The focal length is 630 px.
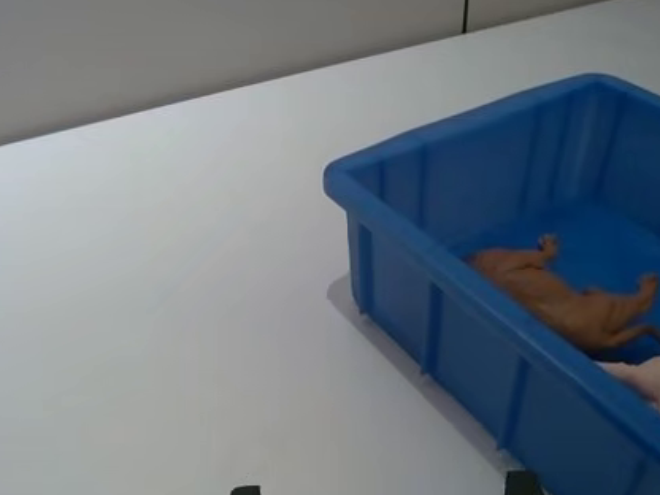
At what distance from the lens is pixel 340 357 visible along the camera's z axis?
27.0 centimetres

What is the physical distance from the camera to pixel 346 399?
0.253 metres

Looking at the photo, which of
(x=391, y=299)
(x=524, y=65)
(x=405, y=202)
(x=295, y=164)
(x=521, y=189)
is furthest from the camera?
(x=524, y=65)

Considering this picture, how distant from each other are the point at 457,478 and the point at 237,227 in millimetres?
183

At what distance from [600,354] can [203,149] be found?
27.1 cm

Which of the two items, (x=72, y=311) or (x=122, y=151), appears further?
(x=122, y=151)

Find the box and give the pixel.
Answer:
(411, 221)

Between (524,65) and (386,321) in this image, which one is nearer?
(386,321)

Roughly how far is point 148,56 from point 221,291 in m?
0.235

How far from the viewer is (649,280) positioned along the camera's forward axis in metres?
0.258

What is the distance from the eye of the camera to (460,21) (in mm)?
587

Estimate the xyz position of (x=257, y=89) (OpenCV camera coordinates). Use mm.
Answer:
(-54, -119, 483)

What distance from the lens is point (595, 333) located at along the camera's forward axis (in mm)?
237

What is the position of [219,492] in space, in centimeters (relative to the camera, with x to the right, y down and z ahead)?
(-4.0, 8.8, 22.1)

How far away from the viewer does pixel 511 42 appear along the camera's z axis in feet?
1.835

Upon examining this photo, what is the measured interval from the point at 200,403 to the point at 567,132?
23.0cm

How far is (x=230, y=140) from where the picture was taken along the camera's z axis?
1.378ft

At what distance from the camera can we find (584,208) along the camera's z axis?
0.348 meters
